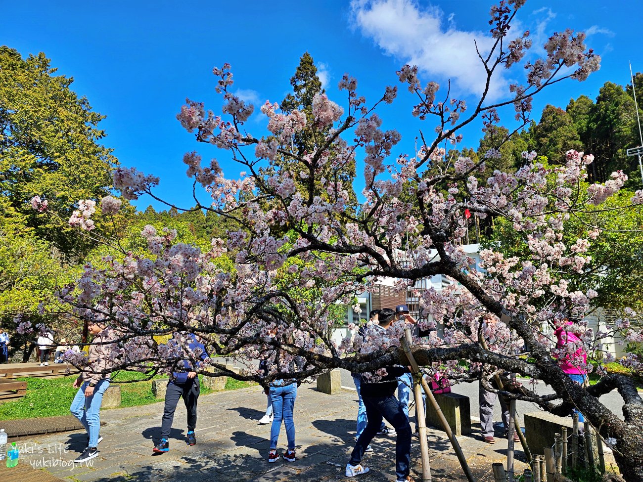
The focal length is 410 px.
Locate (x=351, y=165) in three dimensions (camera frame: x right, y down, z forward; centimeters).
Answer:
(40, -101, 549)

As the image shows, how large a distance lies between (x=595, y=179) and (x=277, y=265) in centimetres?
3919

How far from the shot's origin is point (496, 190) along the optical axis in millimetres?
4270

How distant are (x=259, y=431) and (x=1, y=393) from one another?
6.50 m

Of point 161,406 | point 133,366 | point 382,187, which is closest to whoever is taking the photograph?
point 133,366

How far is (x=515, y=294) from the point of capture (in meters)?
6.42

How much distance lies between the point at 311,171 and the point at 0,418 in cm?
918

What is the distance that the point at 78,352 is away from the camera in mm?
4602

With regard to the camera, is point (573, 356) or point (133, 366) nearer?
point (133, 366)

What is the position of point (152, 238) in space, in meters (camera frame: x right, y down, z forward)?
(-1.65, -0.03, 4.00)

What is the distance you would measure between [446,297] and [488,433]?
6.77ft

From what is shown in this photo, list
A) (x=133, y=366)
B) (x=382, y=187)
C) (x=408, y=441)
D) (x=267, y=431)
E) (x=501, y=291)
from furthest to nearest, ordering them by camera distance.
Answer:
(x=267, y=431) > (x=501, y=291) > (x=408, y=441) > (x=382, y=187) > (x=133, y=366)

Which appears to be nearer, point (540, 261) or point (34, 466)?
point (34, 466)

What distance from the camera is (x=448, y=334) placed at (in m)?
6.41

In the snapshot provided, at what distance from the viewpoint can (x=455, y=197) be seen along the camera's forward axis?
4992mm

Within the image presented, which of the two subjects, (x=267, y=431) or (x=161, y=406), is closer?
(x=267, y=431)

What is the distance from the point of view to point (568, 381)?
272cm

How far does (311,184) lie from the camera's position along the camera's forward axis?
10.0 feet

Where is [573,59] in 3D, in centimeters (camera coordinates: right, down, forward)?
(191, -138, 311)

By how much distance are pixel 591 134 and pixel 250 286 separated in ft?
129

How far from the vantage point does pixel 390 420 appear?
14.6 feet

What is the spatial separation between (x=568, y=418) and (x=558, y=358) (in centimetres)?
129

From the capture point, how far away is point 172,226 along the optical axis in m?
26.6
